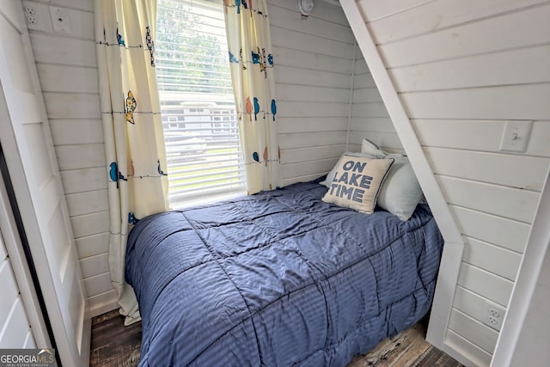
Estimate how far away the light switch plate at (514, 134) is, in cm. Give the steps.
Edge pixels: (500, 150), (532, 121)
Real size ≈ 17.2 cm
Size in the image = √((532 − 500)² + (150 − 121)²) = 43 px
Focal length ≈ 260 px
Distance from the camera = focal length × real size / size in the image = 260 × 17.2 / 43 = 104.0 cm
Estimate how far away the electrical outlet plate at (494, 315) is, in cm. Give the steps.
Edge pixels: (496, 304), (489, 326)
Real size ≈ 11.7 cm
Size in the image = √((496 − 489)² + (326 − 304)²) = 23 px
Distance from the camera = focal length × real size / size in the image = 260 × 11.7 / 23 = 132.3 cm
